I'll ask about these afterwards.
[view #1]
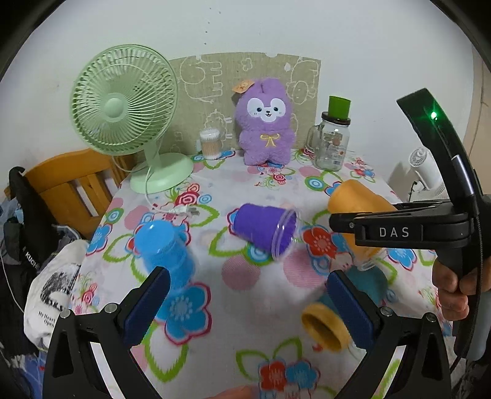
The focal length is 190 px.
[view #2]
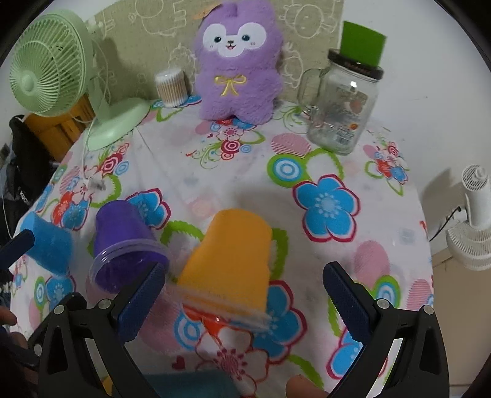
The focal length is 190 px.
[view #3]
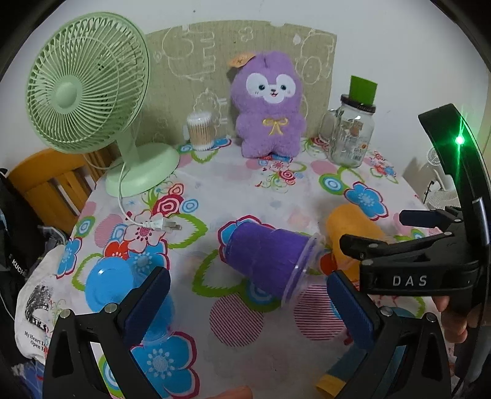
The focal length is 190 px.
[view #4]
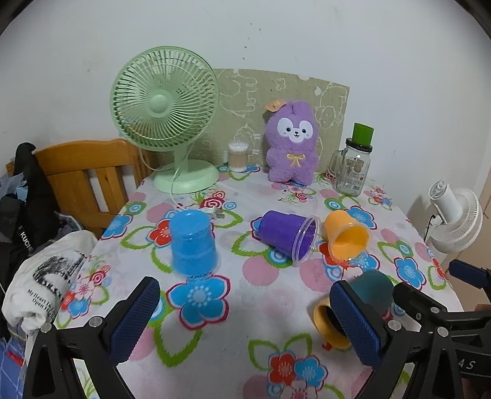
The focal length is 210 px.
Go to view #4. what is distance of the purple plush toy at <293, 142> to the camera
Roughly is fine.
19 inches.
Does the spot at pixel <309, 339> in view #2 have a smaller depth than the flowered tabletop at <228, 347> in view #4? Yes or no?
Yes.
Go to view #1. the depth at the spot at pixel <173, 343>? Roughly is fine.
7 inches.
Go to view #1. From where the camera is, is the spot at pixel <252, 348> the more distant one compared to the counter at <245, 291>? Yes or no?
No.
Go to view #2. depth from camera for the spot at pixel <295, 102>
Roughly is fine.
13 inches.
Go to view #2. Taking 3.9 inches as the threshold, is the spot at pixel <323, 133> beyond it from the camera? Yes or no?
Yes.
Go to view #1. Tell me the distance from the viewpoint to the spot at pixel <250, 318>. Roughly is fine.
8 inches.
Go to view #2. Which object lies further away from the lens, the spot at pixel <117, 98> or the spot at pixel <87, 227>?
The spot at pixel <117, 98>.
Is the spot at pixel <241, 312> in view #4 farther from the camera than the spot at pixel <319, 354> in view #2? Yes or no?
Yes.
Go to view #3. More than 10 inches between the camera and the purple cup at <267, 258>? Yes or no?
No.
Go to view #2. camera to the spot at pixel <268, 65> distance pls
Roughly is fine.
8 inches.
